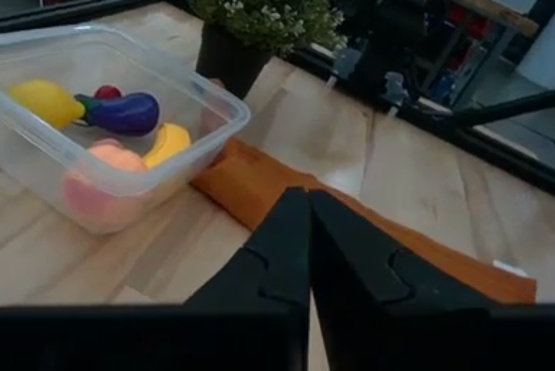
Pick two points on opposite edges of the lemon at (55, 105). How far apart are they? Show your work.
True span ≈ 4.7 cm
Endpoints: (20, 82), (76, 119)
Span in pixels = √((76 - 20)² + (119 - 82)²) = 67 px
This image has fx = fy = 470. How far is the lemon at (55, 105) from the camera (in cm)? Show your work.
Depth = focal length · true span / span in pixels = 470 · 4.7 / 67 = 33.0 cm
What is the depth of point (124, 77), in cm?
43.2
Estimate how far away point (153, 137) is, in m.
0.402
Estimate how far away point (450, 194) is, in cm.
57.9
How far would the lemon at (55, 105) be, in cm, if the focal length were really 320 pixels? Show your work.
Depth = focal length · true span / span in pixels = 320 · 4.7 / 67 = 22.4 cm
